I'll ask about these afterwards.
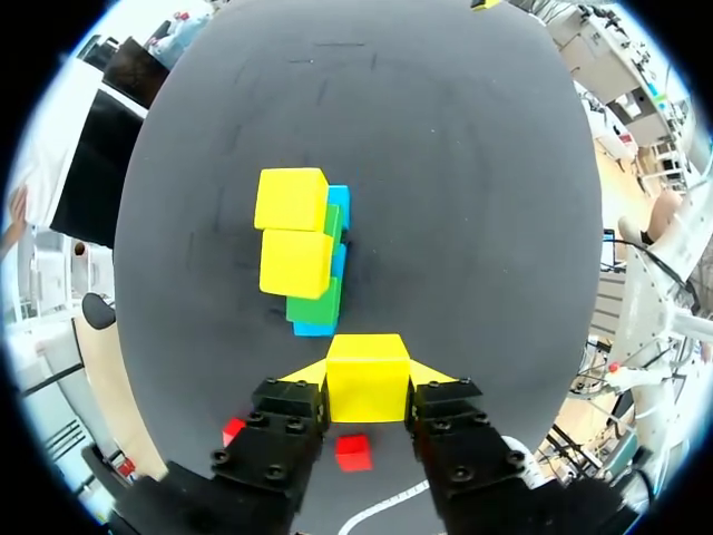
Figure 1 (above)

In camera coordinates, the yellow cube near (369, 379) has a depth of 85 mm.
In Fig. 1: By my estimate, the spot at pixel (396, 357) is 87 mm from the camera.
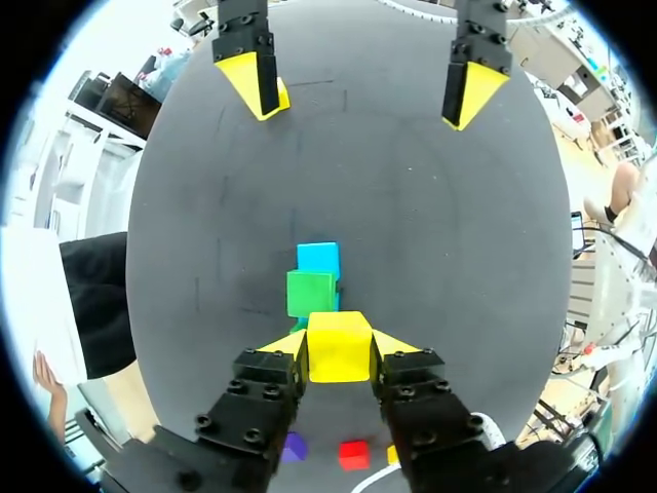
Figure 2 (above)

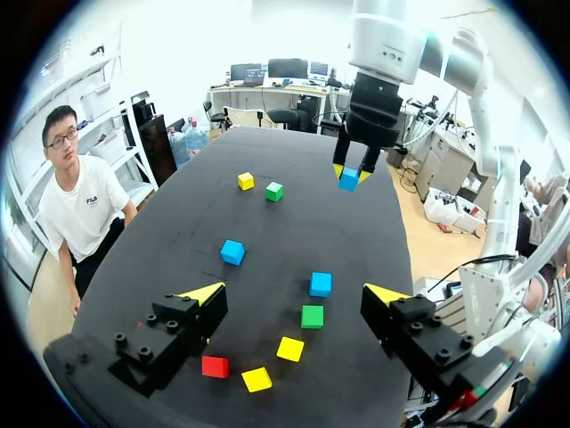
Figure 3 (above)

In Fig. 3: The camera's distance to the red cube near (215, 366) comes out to 175 mm.
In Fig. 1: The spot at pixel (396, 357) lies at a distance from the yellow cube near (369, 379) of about 14 mm.
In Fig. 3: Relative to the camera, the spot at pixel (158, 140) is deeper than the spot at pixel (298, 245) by 1018 mm.
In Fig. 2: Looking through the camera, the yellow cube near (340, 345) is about 100 mm away.
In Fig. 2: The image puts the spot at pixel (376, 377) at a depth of 82 mm.
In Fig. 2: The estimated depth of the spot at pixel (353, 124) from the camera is 200 mm.
